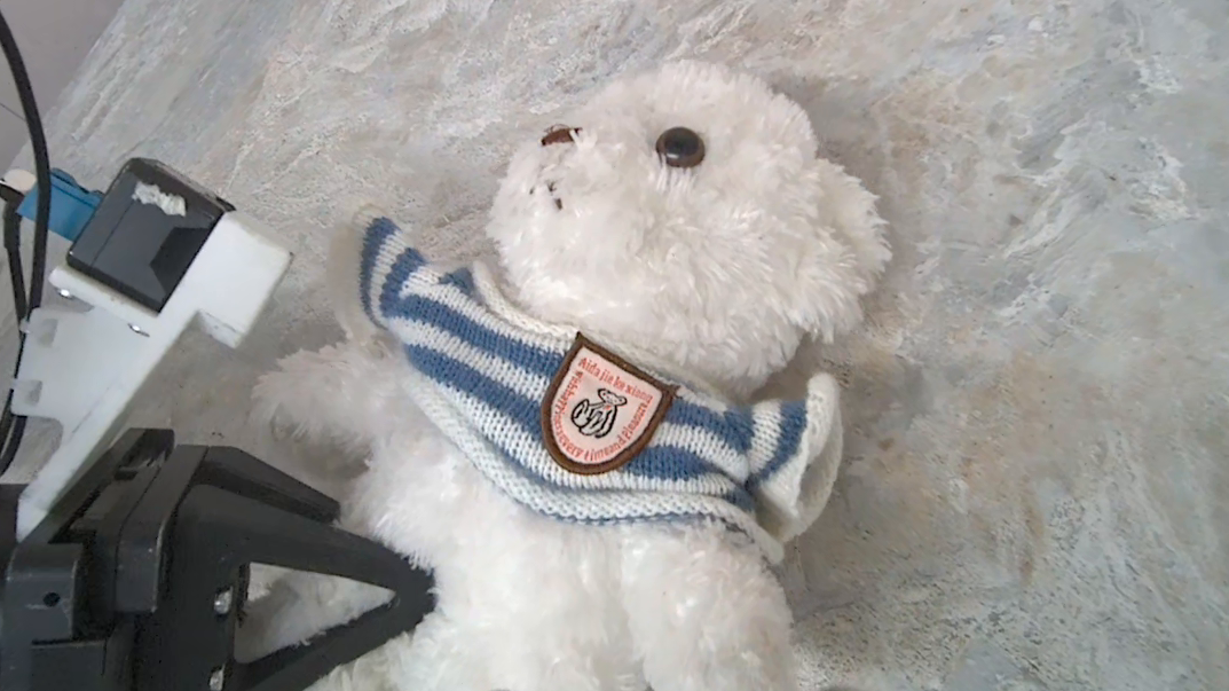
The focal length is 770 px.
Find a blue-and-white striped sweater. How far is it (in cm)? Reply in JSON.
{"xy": [501, 377], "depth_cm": 22.7}
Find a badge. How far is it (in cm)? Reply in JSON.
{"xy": [609, 417], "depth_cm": 21.7}
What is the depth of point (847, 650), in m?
0.248
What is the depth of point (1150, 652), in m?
0.221
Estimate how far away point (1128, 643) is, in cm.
22.4
